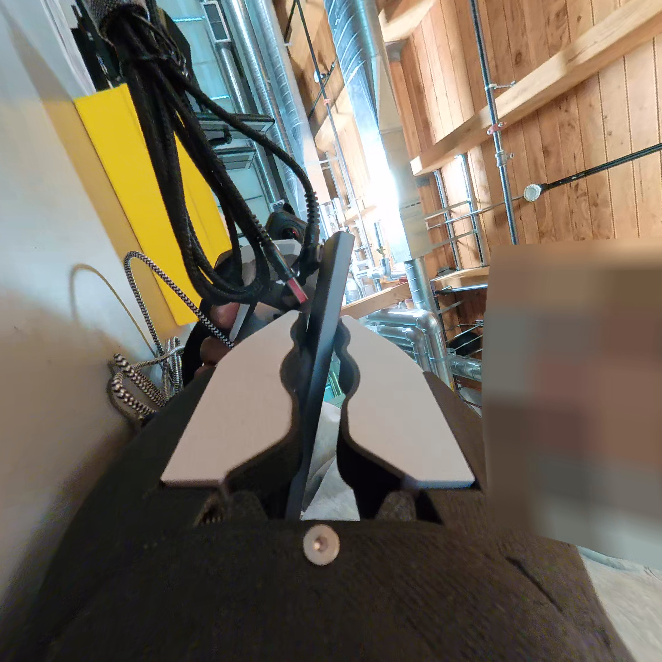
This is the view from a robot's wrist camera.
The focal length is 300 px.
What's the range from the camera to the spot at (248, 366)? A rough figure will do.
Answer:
0.1 m
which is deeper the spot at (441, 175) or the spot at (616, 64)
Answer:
the spot at (441, 175)
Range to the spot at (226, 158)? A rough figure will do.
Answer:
1.4 m
